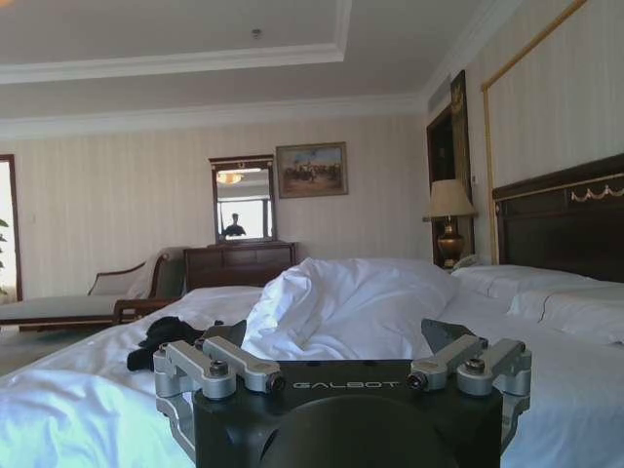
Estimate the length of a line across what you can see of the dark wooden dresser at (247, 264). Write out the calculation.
Physical size ≈ 114.3 cm
Opposite edges: (185, 268), (296, 261)
Apparent size = √((296 − 185)² + (268 − 261)²) = 111 px
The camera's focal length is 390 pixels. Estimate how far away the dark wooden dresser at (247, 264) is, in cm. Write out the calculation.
Distance = focal length × physical size / apparent size = 390 × 114.3 / 111 = 401.6 cm
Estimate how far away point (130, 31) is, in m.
2.961
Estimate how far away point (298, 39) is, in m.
3.245
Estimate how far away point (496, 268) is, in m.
2.228
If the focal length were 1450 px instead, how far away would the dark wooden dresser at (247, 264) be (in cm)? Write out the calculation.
Distance = focal length × physical size / apparent size = 1450 × 114.3 / 111 = 1493.1 cm
